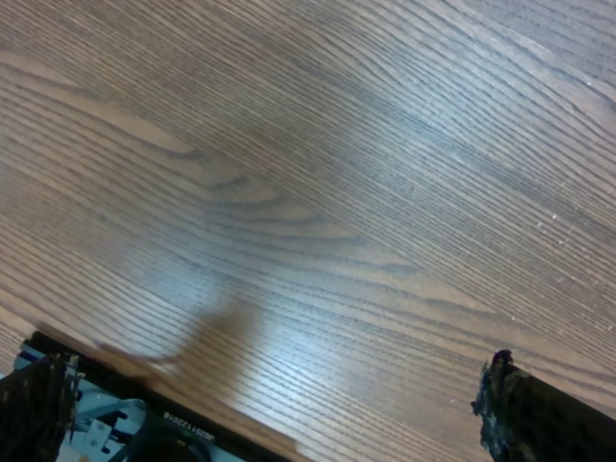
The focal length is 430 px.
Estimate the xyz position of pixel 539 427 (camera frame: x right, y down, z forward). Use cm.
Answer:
(4.2, 3.6, 8.0)

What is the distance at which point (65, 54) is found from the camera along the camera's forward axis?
0.288m

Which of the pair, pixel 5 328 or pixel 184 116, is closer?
pixel 184 116

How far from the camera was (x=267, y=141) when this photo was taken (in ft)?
0.982

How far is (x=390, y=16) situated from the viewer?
27.5cm

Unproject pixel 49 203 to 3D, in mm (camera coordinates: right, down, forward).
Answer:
(-200, -21, 318)

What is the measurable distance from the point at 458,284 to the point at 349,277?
0.081 m

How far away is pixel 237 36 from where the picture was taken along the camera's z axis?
28.1 centimetres

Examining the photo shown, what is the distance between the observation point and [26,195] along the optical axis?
1.039 feet

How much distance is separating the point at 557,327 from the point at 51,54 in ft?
1.370

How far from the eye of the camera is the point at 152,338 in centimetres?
34.7

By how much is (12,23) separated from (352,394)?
376 mm

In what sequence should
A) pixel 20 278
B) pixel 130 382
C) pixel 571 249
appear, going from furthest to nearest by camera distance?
pixel 130 382 > pixel 20 278 > pixel 571 249

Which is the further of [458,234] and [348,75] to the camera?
[458,234]

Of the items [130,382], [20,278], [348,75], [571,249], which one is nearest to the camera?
[348,75]

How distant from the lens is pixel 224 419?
36.6 cm

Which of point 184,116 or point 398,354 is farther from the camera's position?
point 398,354

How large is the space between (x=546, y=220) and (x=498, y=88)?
98 millimetres

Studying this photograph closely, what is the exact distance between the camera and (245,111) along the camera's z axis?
0.966 feet

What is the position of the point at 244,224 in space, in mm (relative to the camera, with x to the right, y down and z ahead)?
(-48, -5, 317)

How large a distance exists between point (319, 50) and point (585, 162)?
0.633 ft

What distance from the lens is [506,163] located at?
29.8 cm

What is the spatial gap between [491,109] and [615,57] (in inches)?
3.07
